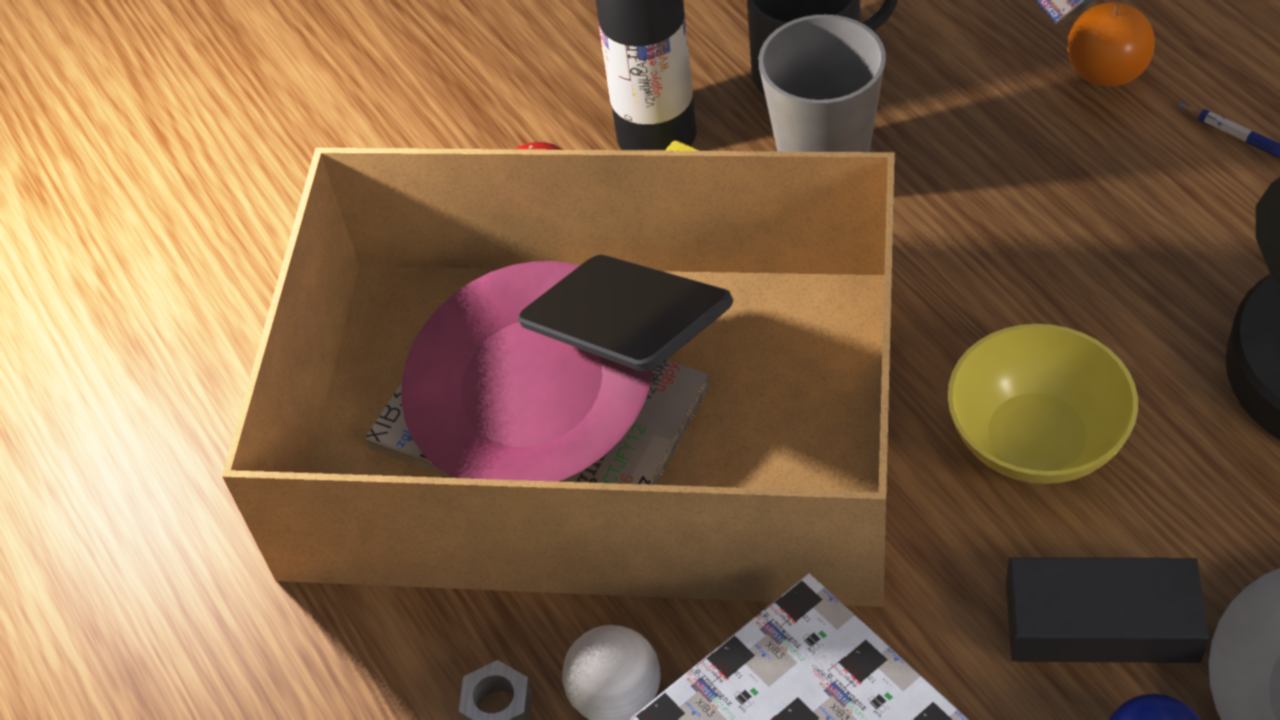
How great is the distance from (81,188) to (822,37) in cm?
56.9

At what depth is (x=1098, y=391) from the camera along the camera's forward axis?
113.4cm

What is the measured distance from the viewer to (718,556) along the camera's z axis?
3.441ft

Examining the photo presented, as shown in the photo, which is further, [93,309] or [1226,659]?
[93,309]

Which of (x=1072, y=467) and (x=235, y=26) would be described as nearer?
(x=1072, y=467)

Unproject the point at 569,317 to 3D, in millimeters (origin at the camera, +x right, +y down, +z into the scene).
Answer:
(-44, -27, 1124)

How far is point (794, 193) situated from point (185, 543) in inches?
17.89

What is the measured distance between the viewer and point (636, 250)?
123.2 cm

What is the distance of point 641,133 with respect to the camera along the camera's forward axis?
1.292 meters

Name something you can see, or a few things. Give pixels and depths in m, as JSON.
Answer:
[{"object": "phone", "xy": [625, 311], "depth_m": 1.098}, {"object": "nut", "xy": [490, 684], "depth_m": 1.059}]

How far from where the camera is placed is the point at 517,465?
1.132m

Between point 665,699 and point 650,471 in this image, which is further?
point 650,471

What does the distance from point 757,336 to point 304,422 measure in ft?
1.001

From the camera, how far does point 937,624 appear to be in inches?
41.96

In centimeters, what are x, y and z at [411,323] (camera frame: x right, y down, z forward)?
(-15.8, -2.5, 124.1)

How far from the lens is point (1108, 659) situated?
1036 mm

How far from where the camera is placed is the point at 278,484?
1034 millimetres

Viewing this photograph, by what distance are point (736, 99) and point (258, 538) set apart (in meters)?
0.502
